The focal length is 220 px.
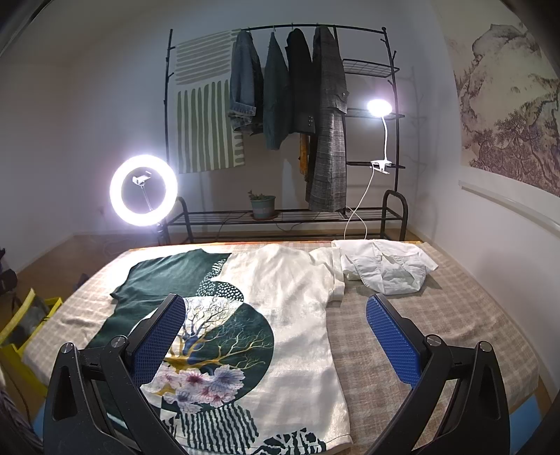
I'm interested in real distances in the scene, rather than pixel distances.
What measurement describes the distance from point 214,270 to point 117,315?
0.28m

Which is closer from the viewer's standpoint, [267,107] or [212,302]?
[212,302]

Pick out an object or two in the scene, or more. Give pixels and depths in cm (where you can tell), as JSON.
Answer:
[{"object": "potted plant", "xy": [263, 205], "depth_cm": 116.7}, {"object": "clothes rack", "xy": [335, 216]}, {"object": "clip lamp", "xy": [379, 107], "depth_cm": 73.5}, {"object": "crumpled white garment", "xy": [389, 270], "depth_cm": 45.0}]

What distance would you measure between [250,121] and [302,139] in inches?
11.24

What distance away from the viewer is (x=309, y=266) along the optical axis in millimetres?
534

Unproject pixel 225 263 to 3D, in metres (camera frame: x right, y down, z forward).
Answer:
(-0.134, 0.080, 0.571)

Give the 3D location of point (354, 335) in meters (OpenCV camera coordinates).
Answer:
(0.131, 0.170, 0.314)

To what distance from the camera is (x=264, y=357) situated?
0.946 feet

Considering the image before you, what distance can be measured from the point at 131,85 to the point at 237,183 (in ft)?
4.62

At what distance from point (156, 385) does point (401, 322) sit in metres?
0.33

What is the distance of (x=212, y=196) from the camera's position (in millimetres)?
1581

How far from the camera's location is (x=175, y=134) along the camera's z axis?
1078mm

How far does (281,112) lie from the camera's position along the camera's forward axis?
82.6 cm

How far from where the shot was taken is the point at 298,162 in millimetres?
1460

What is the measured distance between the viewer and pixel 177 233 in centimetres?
155.0

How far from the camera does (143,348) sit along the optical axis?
0.06 m

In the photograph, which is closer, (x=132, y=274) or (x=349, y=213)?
(x=132, y=274)

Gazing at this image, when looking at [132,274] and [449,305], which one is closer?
[449,305]
